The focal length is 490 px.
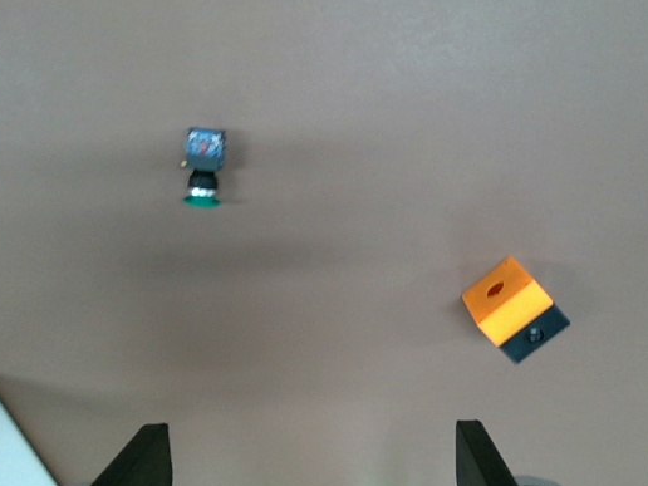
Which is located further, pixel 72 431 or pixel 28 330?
pixel 72 431

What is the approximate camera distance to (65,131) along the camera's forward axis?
1.686ft

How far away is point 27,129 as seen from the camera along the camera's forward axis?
51.5 cm

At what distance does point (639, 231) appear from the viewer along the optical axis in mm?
519

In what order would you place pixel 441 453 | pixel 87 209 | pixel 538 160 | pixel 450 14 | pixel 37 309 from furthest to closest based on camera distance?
pixel 441 453, pixel 37 309, pixel 87 209, pixel 538 160, pixel 450 14

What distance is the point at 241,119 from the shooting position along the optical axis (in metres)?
0.503

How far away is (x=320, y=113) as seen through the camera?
1.630ft

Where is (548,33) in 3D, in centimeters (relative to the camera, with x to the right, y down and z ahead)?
(21.8, -20.4, 46.3)

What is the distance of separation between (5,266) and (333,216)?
0.377 m

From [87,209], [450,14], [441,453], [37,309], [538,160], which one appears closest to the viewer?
[450,14]

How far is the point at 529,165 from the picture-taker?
1.648 feet

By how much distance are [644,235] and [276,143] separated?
415mm

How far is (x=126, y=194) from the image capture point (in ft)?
1.745

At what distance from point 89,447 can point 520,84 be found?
2.218ft

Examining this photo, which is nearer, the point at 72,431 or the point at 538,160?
the point at 538,160

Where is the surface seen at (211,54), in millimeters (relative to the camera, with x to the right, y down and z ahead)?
(-110, -185, 485)

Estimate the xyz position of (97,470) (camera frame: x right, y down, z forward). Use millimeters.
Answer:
(-301, 302, 648)

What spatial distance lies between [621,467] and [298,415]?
435 millimetres

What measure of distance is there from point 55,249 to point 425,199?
1.356 feet

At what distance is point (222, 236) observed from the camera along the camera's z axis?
54.2cm

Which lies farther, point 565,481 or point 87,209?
point 565,481

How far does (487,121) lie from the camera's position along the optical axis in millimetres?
491

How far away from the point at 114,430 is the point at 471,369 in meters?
0.458
